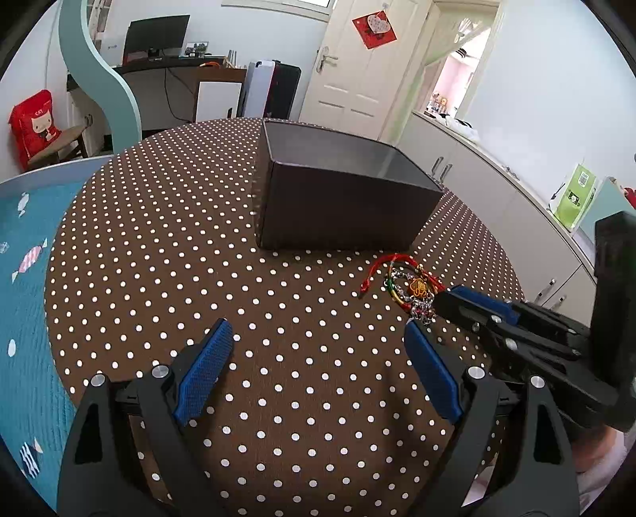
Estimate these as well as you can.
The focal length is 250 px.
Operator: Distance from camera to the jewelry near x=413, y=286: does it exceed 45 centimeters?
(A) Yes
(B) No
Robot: B
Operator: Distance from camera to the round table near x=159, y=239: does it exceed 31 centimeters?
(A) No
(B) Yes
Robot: A
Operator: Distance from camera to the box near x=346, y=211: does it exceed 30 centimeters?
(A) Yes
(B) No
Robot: B
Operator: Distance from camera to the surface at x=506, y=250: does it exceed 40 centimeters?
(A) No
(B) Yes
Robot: B
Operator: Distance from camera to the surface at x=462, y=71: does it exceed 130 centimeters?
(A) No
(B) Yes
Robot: B
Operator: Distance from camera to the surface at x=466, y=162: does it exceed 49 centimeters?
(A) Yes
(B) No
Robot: A
